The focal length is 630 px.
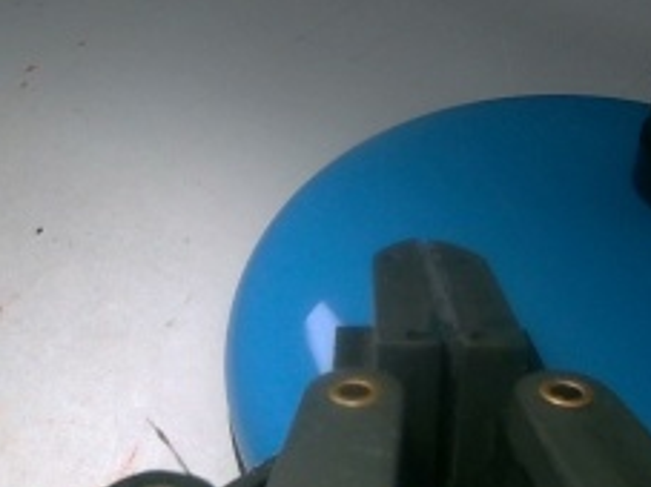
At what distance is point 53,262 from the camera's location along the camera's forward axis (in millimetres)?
187

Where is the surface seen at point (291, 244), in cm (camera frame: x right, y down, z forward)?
(-0.7, 0.0, 13.9)

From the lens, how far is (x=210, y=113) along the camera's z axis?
229 millimetres

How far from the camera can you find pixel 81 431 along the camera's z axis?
0.145 meters

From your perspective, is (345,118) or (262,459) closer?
(262,459)

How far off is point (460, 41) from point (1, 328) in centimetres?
18.2

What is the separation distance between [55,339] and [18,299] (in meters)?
0.022

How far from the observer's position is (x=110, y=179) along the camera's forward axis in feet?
0.693

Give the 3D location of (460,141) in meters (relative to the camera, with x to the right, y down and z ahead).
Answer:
(0.033, -0.025, 0.153)

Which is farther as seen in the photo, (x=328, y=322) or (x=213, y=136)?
(x=213, y=136)

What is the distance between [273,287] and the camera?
0.433 feet

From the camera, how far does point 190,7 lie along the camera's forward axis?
29.1cm

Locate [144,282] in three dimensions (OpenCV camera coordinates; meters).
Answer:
(-0.049, 0.011, 0.175)

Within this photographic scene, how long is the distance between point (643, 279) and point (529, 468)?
2.62 inches

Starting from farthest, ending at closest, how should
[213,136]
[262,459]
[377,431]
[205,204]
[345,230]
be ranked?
[213,136] > [205,204] > [345,230] > [262,459] > [377,431]

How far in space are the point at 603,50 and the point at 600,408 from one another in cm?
18.9

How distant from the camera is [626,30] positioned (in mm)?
225

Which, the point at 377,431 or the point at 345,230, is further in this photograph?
the point at 345,230

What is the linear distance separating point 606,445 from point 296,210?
0.099 metres

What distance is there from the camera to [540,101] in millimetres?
159

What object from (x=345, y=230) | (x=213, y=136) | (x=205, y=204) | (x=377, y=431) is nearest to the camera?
(x=377, y=431)

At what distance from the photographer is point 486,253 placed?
0.126m

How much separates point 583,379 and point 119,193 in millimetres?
168
